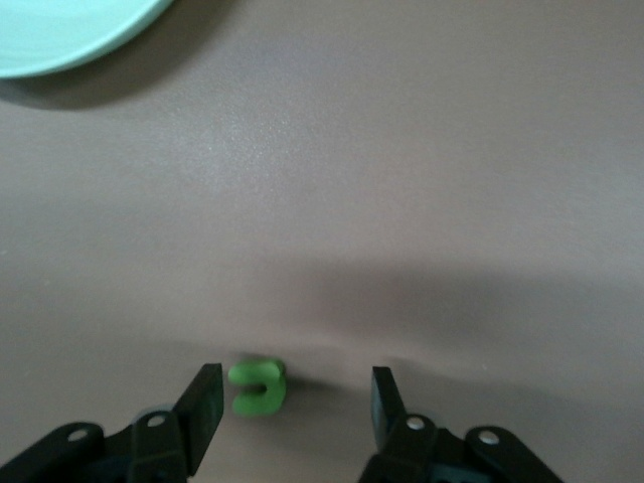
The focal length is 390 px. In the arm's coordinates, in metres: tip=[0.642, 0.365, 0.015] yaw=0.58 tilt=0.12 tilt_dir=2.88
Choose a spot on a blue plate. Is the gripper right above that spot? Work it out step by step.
Blue plate: pixel (47, 35)
Going straight down, the gripper lands at: (304, 368)
Error right in the image ≈ -0.116 m
Error up in the image ≈ 0.156 m
Image right, in the arm's axes = (cos(yaw), sin(yaw)) = (cos(0.58), sin(0.58)) = (0.836, 0.548)
Image up, in the arm's axes = (-sin(yaw), cos(yaw)) = (-0.548, 0.836)
Move = error right · image right + error up · image up = -0.116 · (0.836, 0.548) + 0.156 · (-0.548, 0.836) = (-0.182, 0.067) m
New position = tip + move = (0.642, 0.365) + (-0.182, 0.067) = (0.460, 0.432) m
Length of the move = √((-0.182)² + 0.067²) = 0.194 m
Lined up (within 0.02 m)? 0.194 ≥ 0.02, so no
